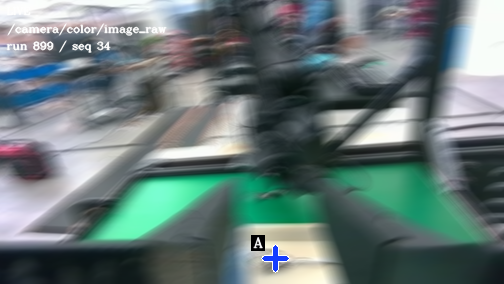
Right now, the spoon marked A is 32.6 cm from the gripper tips.
